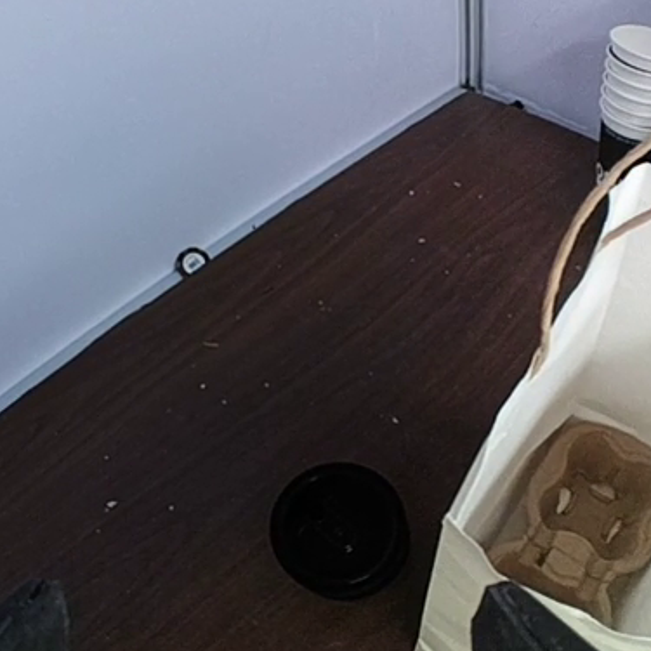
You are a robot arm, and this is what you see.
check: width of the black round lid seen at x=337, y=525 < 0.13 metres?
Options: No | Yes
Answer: Yes
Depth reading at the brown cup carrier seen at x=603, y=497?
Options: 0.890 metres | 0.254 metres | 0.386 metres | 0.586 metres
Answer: 0.386 metres
